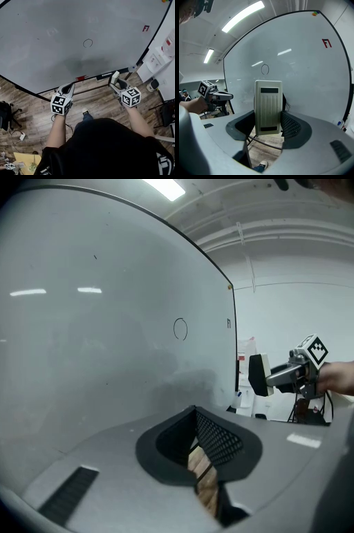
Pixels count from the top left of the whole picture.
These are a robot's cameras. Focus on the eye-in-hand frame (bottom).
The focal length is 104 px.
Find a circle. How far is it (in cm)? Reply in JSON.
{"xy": [180, 328], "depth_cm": 30.5}
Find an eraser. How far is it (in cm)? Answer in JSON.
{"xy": [259, 375], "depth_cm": 23.9}
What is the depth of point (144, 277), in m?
0.21
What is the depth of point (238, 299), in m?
1.47
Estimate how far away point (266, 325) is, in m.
1.30
